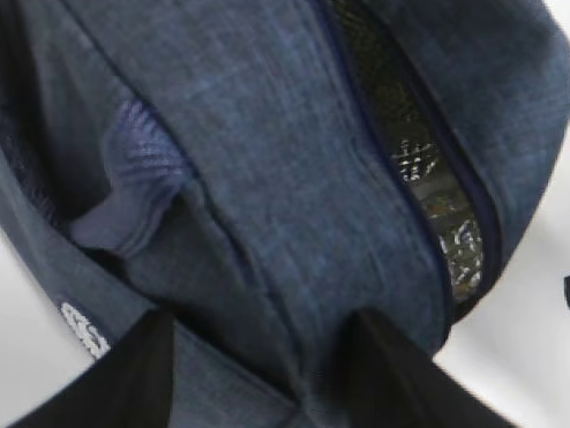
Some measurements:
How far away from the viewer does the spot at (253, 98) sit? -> 4.2 inches
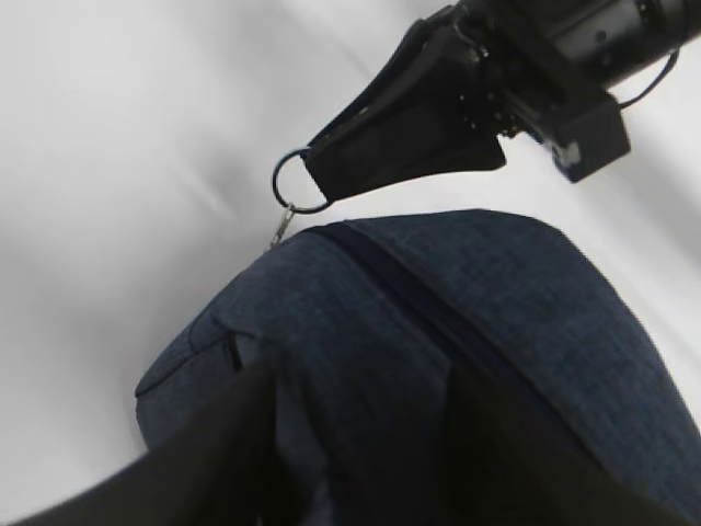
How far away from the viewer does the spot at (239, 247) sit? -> 12.4 inches
